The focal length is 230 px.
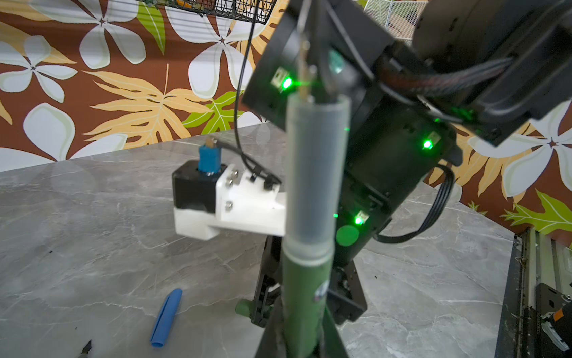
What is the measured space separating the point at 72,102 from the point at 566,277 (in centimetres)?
98.9

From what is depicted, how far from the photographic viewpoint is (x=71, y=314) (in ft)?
0.862

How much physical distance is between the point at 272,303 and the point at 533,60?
0.668 ft

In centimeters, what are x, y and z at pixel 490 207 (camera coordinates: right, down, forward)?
(54.1, 7.1, 56.7)

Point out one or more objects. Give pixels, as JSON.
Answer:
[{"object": "green pen", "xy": [303, 290]}]

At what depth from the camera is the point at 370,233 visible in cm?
14.5

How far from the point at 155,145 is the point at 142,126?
1.80 inches

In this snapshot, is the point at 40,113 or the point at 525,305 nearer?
the point at 525,305

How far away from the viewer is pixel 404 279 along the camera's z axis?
35.7 centimetres

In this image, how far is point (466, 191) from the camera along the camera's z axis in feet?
1.952

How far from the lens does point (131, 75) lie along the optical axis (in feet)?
1.575

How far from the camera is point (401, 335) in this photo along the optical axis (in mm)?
288

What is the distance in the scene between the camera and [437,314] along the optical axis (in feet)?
1.040

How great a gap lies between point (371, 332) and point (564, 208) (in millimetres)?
551

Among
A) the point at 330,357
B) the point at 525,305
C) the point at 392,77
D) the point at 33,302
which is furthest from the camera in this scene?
the point at 525,305

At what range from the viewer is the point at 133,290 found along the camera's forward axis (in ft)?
0.954

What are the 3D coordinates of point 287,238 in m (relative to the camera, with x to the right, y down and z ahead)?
(0.001, 0.012, 0.050)

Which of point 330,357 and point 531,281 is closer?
point 330,357
